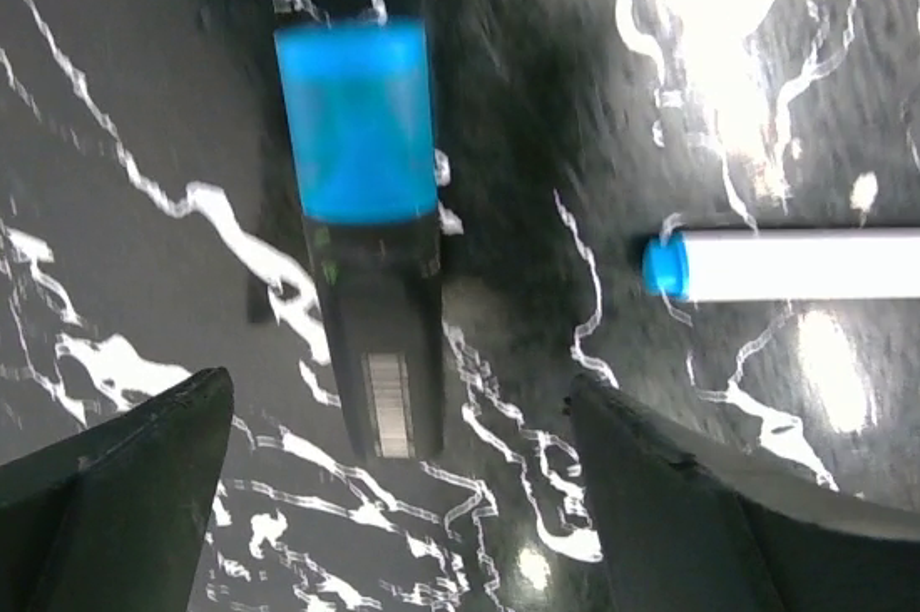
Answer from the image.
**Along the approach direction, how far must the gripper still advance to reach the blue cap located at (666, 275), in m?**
I'd say 0.010m.

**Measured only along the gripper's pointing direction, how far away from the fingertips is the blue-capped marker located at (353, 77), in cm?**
Looks like 1.8cm.

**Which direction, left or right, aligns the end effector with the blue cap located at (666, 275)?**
From what I can see, right.

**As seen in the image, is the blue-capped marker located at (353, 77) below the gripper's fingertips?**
No.

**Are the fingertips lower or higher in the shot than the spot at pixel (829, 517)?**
In the shot, the fingertips appear higher than the spot at pixel (829, 517).

